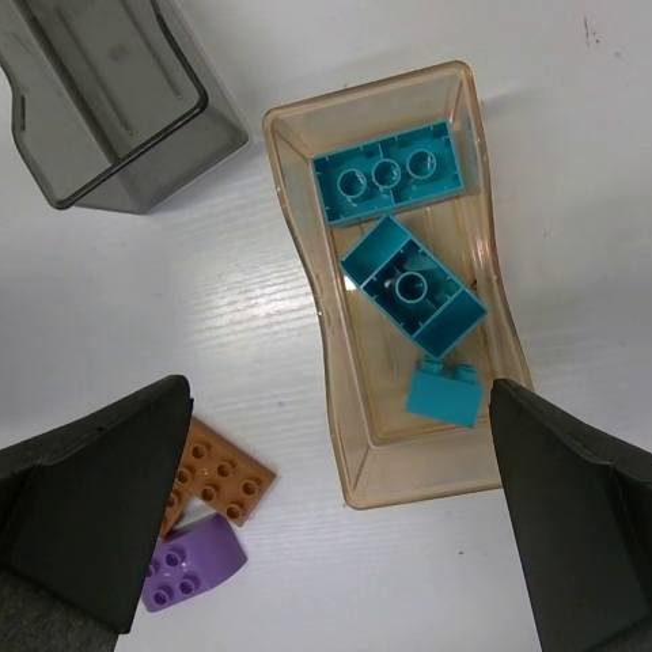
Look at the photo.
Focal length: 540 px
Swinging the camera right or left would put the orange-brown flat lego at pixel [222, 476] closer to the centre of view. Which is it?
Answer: left
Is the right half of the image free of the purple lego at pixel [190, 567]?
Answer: yes
